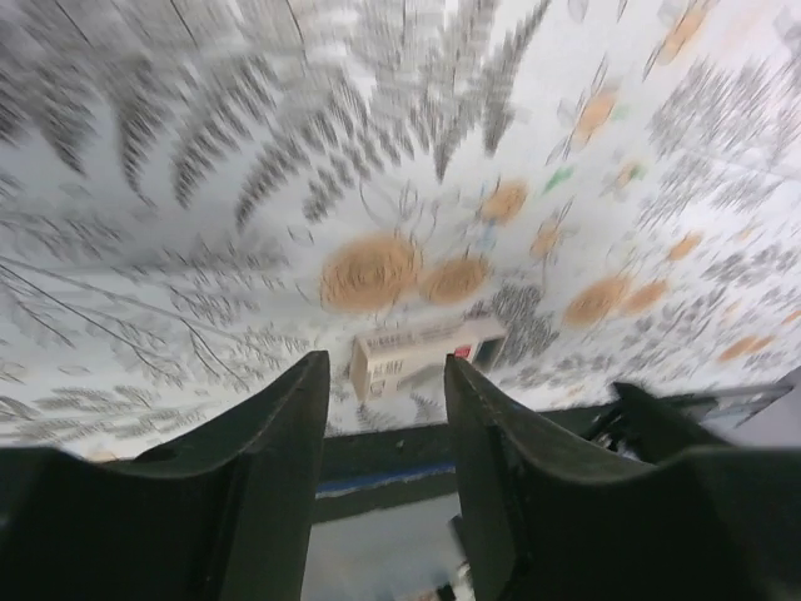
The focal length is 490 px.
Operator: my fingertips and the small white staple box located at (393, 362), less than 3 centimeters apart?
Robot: no
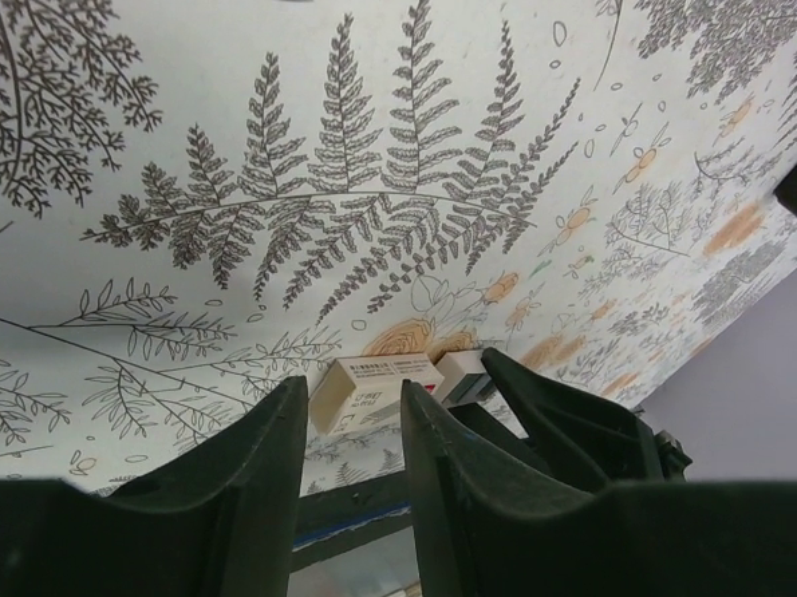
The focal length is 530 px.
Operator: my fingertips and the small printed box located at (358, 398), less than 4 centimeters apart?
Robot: no
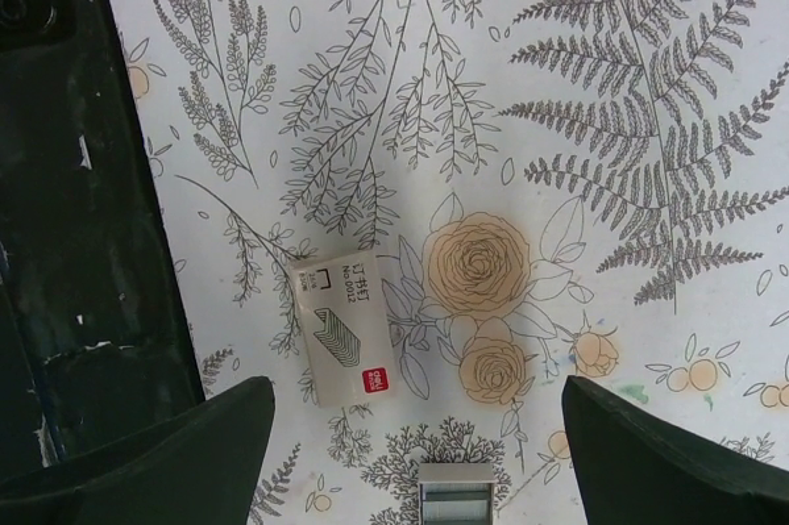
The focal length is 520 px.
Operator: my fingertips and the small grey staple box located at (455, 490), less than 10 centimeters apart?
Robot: yes
